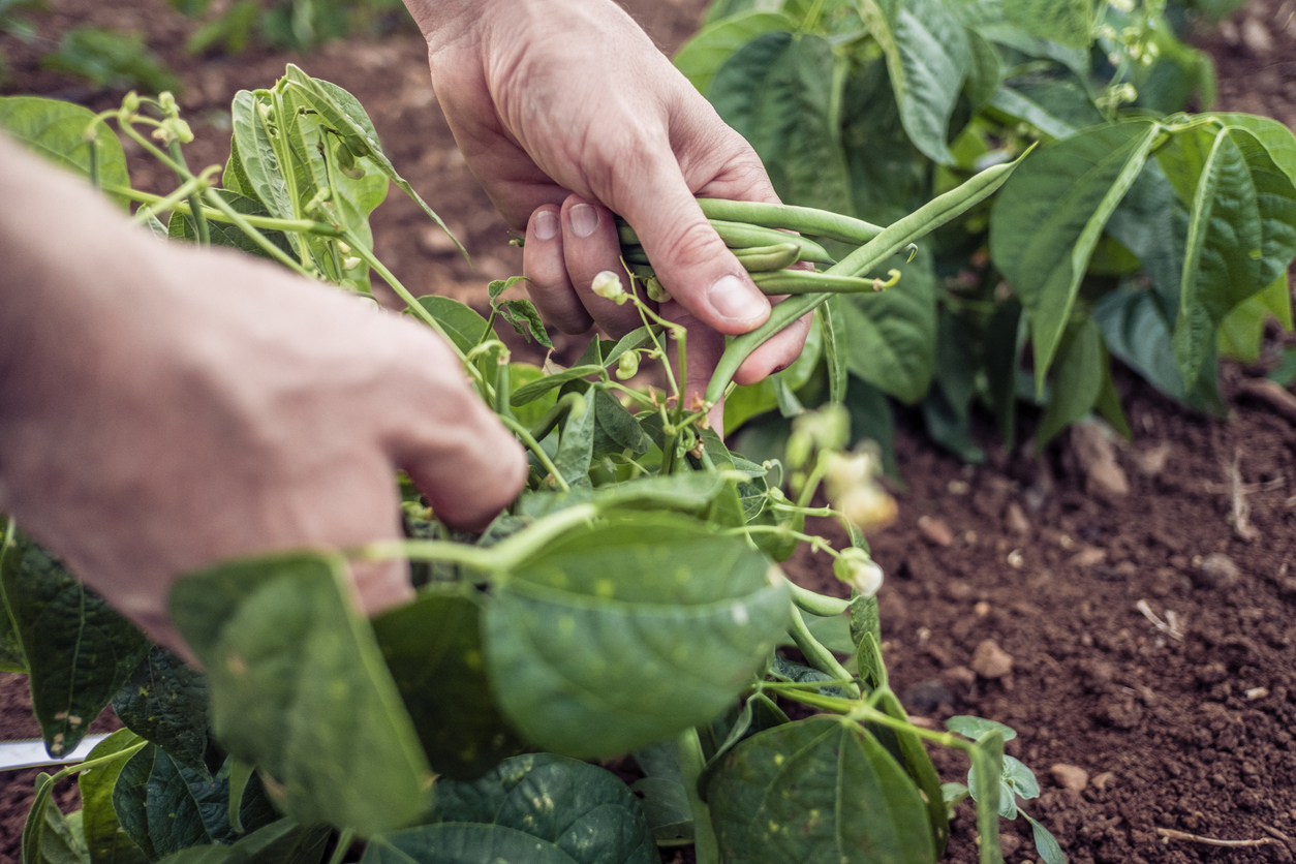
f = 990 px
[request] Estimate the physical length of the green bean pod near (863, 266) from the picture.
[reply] 145 millimeters
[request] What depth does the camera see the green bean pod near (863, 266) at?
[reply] 345 millimeters
